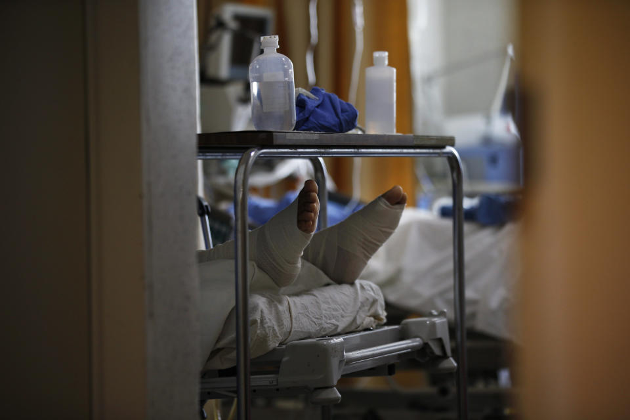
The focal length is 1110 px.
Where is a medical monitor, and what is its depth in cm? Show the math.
Pixel: (235, 41)
Edges: (211, 79), (256, 6)
Apparent size = √((256 − 211)² + (79 − 6)²) = 86 px
Physical size ≈ 34.3 cm
Distance from the camera = focal length × physical size / apparent size = 1110 × 34.3 / 86 = 442.7 cm
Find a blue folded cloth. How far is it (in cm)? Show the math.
Pixel: (324, 113)
Edges: (295, 109), (356, 117)
Apparent size = √((356 − 295)² + (117 − 109)²) = 62 px
Physical size ≈ 12.6 cm
Distance from the camera = focal length × physical size / apparent size = 1110 × 12.6 / 62 = 225.6 cm
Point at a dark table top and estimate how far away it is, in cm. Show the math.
Pixel: (315, 139)
Edges: (197, 139), (453, 141)
Apparent size = √((453 − 197)² + (141 − 139)²) = 256 px
Physical size ≈ 49.5 cm
Distance from the camera = focal length × physical size / apparent size = 1110 × 49.5 / 256 = 214.6 cm
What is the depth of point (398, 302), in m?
3.499
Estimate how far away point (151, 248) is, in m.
1.756
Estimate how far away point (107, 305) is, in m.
1.731
